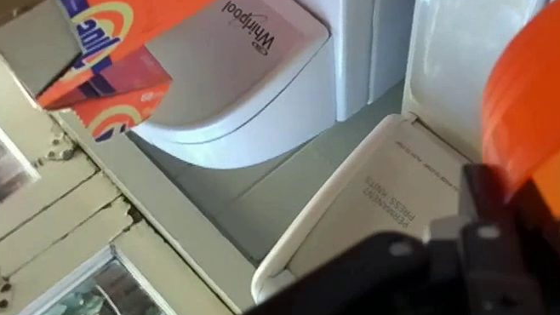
What distance separates the point at <153, 50> from the camera? In cm, please. 56.7 centimeters
the depth at the point at <11, 169>? In cm, please. 95.2 centimeters
What distance is the point at <149, 10> from the camera at? In cm, please. 37.7 centimeters
Pick the farther one: the point at <386, 275> or the point at <368, 191>. the point at <368, 191>
Given 19 centimeters, is the point at <131, 2> nearer the camera than that? (yes/no) no
The point at <222, 153> — depth? In cm, please. 57.6 centimeters
